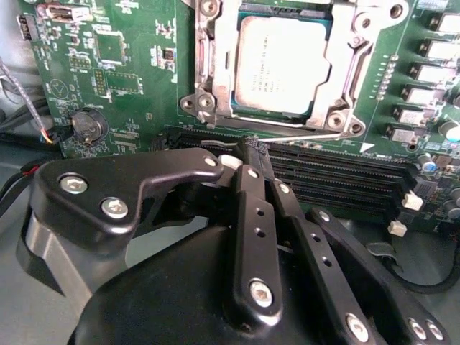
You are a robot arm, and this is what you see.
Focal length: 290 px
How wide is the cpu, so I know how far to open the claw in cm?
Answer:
4.4
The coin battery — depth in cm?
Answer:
17.9
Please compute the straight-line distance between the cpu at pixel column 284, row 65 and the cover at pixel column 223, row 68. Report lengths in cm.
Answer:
3.0
